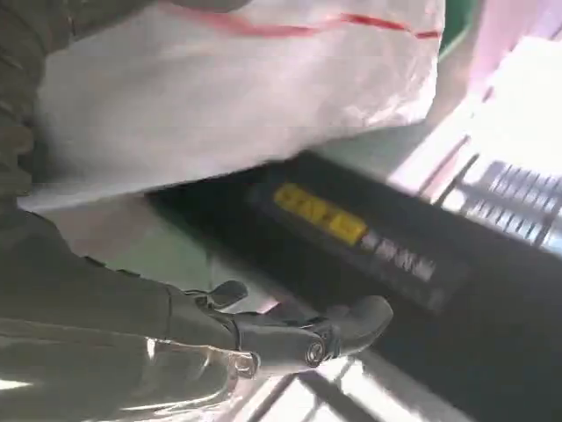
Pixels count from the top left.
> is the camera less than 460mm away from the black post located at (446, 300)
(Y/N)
Y
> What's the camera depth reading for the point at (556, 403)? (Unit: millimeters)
208mm
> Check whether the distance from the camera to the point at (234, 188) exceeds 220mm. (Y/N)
Y
